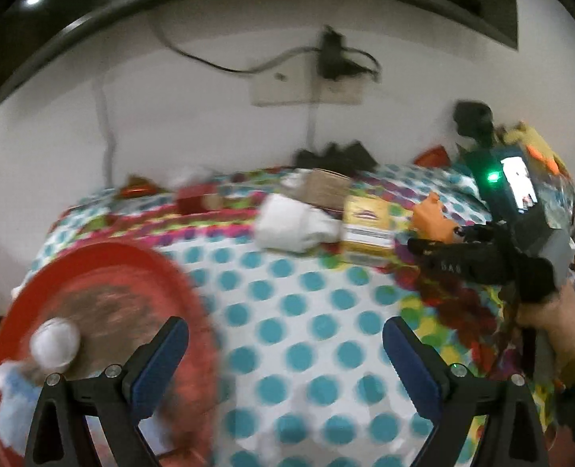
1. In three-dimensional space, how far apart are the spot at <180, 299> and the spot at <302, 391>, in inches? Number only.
5.5
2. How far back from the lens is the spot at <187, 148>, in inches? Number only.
14.3
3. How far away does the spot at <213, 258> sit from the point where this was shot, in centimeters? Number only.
26.0
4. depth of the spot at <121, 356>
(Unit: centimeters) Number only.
16.6
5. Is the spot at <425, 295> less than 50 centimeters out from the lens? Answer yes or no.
yes
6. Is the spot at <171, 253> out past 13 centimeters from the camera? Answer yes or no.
yes
